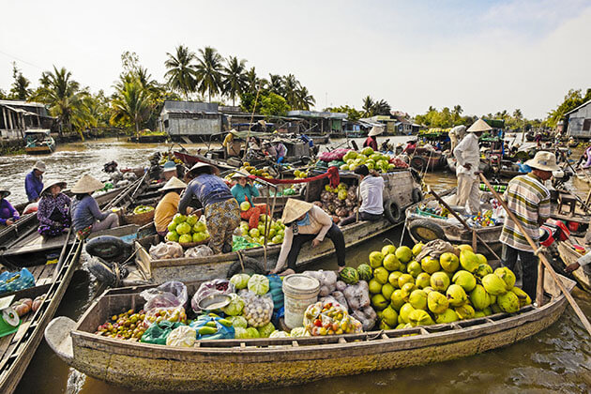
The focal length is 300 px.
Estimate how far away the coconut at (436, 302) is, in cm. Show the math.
Opposite edges: (437, 291), (437, 314)
True size ≈ 24.6 cm
Apparent size = 314 - 291 = 23 px
Distance = focal length * true size / apparent size = 300 * 24.6 / 23 = 320.9 cm
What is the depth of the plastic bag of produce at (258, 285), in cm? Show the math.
Opposite edges: (247, 284), (269, 284)
True size ≈ 26.8 cm
Apparent size = 269 - 247 = 22 px
Distance = focal length * true size / apparent size = 300 * 26.8 / 22 = 365.5 cm
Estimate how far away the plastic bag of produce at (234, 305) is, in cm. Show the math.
Opposite edges: (222, 310), (243, 310)
True size ≈ 23.0 cm
Apparent size = 243 - 222 = 21 px
Distance = focal length * true size / apparent size = 300 * 23.0 / 21 = 328.6 cm
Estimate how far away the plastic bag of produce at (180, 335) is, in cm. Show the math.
Opposite edges: (166, 338), (196, 338)
True size ≈ 27.4 cm
Apparent size = 196 - 166 = 30 px
Distance = focal length * true size / apparent size = 300 * 27.4 / 30 = 274.0 cm
